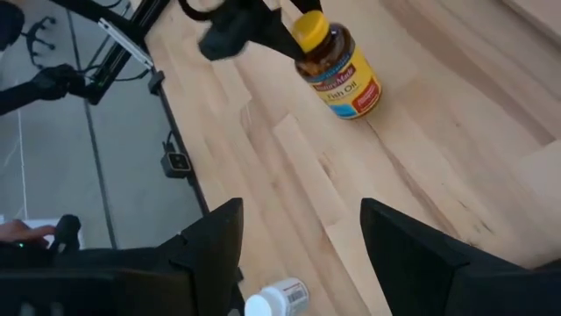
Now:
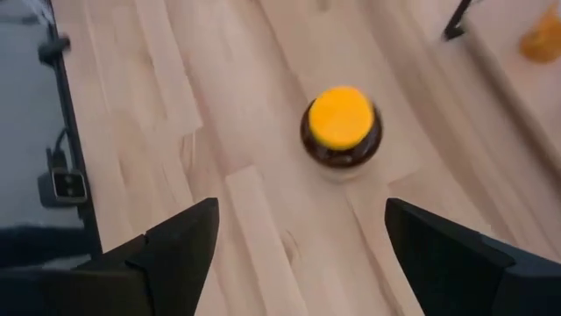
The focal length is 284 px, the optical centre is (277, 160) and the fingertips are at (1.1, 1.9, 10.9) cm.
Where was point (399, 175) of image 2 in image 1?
[402, 83]
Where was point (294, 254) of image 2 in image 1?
[330, 170]
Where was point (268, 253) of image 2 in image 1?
[312, 173]
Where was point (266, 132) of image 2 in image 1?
[294, 87]
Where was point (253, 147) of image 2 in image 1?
[286, 101]
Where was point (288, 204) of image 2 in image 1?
[319, 134]
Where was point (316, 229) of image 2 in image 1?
[343, 146]
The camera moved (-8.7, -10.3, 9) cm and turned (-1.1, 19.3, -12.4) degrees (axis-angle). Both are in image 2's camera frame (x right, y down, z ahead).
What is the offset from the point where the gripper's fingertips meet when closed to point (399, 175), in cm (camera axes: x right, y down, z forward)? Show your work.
In image 1: (402, 83)
Lens distortion: small
With the camera's turn undone = (402, 83) rotated by (1.1, -19.3, 12.4) degrees = (313, 101)
Disparity in x = 313 - 399 = -86 px
Pixels from centre = 313 - 277 = 36 px
Depth = (focal length * move right - pixels from centre * move ahead) / disparity = (284 * (-8.7) - 36 * 9) / (-86) = (-2470.8 - 324) / (-86) = -2794.8 / (-86) = 32.5 cm
Right of the camera = (x - centre x) * depth / focal length = (399 - 277) * 32.5 / 284 = 14.0 cm
Down from the camera = (y - centre y) * depth / focal length = (175 - 160) * 32.5 / 284 = 1.7 cm
Offset = (right, down, depth) - fingertips = (14.0, 1.7, 32.5) - (1.1, 1.9, 10.9) = (12.9, -0.2, 21.6) cm
Between the fingers? no
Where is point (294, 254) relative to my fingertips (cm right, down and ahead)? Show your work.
In image 1: (330, 170)
Lens distortion: small
With the camera's turn undone = (330, 170) rotated by (1.1, -19.3, 12.4) degrees = (231, 165)
Disparity in y = 165 - 254 = -89 px
Pixels from centre = 165 - 160 = 5 px
Depth = (focal length * move down - pixels from centre * move ahead) / disparity = (284 * (-10.3) - 5 * 9) / (-89) = (-2925.2 - 45) / (-89) = -2970.2 / (-89) = 33.4 cm
Right of the camera = (x - centre x) * depth / focal length = (294 - 277) * 33.4 / 284 = 2.0 cm
Down from the camera = (y - centre y) * depth / focal length = (254 - 160) * 33.4 / 284 = 11.1 cm
Offset = (right, down, depth) - fingertips = (2.0, 11.1, 33.4) - (1.1, 1.9, 10.9) = (0.9, 9.2, 22.5) cm
Between the fingers? no
